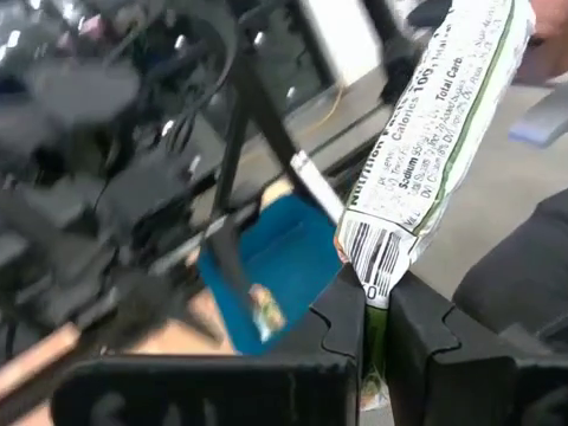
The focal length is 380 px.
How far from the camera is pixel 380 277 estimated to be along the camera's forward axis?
0.279 ft

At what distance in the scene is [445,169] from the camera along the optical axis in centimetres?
8.8

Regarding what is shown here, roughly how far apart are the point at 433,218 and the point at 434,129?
0.02 metres

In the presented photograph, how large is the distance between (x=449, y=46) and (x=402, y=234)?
5.4 centimetres

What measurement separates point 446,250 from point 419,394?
1.57 metres

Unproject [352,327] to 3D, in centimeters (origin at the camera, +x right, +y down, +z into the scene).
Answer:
(1.2, 2.1, 6.8)

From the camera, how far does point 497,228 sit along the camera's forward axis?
1.46 m

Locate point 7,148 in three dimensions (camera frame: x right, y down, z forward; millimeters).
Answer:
(-235, -55, 350)

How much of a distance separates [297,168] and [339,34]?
252.6 centimetres

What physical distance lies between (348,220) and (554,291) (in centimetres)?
65.2

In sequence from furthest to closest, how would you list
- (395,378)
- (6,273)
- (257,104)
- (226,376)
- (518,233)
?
(6,273)
(518,233)
(257,104)
(395,378)
(226,376)

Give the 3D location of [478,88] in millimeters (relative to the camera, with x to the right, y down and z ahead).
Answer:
(50, -32, 93)

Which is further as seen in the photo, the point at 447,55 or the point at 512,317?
the point at 512,317

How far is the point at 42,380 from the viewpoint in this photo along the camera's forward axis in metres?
0.67

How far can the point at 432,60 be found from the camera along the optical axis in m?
0.10

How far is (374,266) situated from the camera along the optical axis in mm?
86

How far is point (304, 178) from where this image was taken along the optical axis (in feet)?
1.98

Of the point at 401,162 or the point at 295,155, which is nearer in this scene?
the point at 401,162

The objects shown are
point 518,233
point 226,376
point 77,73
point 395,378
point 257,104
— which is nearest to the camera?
point 226,376

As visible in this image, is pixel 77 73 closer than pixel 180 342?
Yes

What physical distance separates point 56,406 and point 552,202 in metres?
0.79

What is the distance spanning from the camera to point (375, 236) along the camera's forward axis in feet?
0.29

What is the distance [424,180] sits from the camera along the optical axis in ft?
0.29
